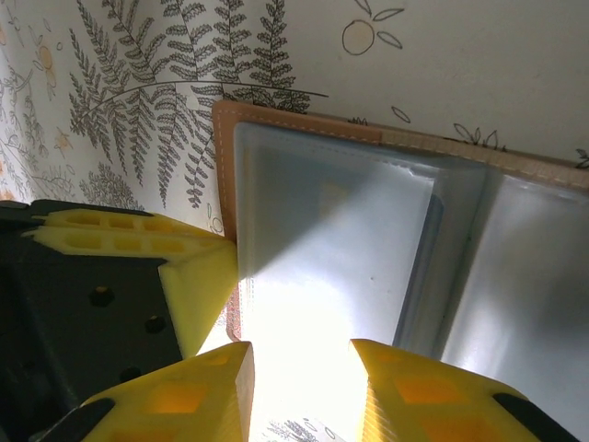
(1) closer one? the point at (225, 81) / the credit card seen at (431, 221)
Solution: credit card seen at (431, 221)
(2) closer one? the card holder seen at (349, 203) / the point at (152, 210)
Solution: card holder seen at (349, 203)
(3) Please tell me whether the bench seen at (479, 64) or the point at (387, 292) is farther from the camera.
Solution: point at (387, 292)
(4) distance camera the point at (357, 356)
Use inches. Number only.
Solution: 3.1
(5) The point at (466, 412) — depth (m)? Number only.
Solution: 0.058
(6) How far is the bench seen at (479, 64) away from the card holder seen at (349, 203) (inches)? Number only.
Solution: 1.6
